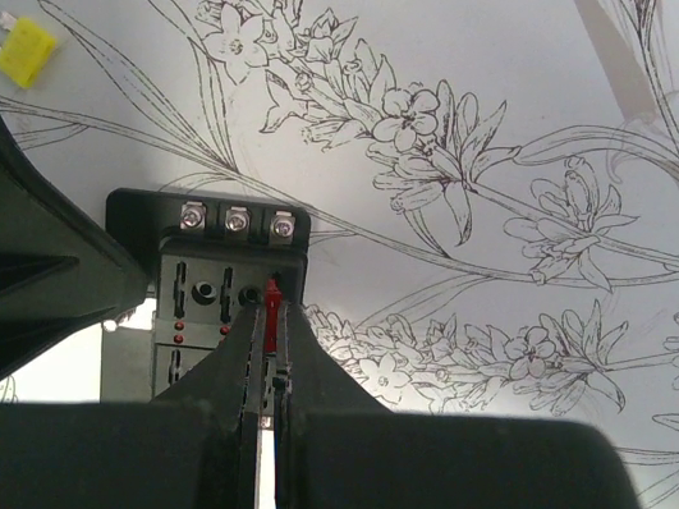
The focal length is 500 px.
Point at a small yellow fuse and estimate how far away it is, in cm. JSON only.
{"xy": [21, 58], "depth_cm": 16.2}
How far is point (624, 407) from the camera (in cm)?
19.7
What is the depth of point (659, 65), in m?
0.17
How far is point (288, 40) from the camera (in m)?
0.16
